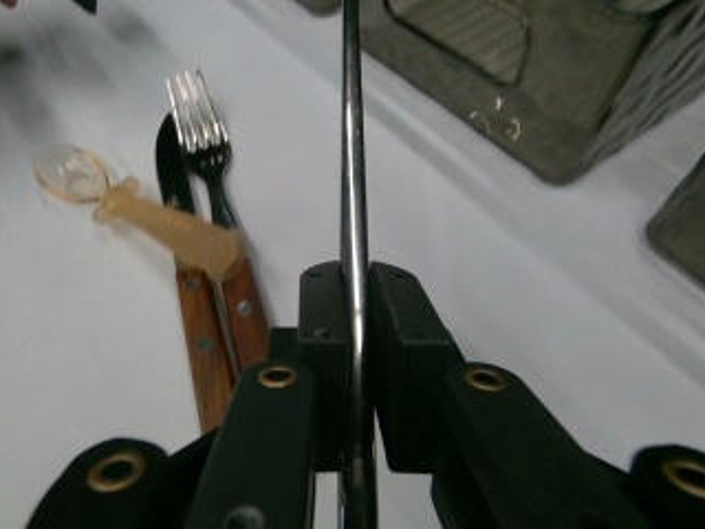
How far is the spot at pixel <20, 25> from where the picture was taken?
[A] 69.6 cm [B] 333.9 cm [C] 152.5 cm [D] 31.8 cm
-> D
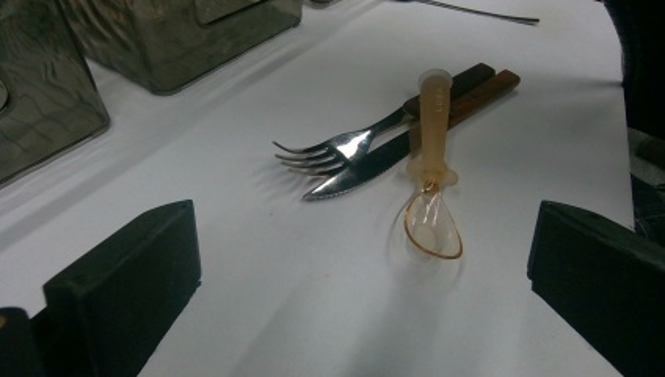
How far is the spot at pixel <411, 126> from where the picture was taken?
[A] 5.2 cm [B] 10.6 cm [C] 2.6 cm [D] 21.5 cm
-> D
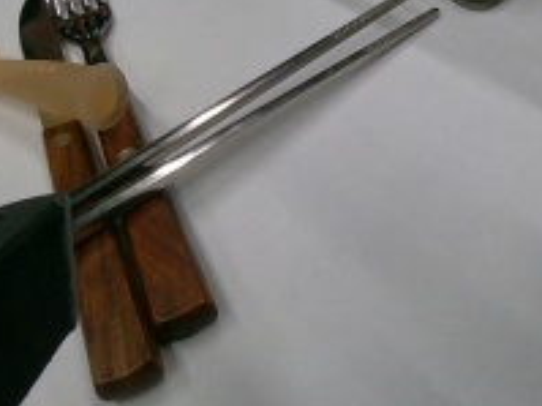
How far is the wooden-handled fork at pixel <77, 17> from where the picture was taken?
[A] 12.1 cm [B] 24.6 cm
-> B
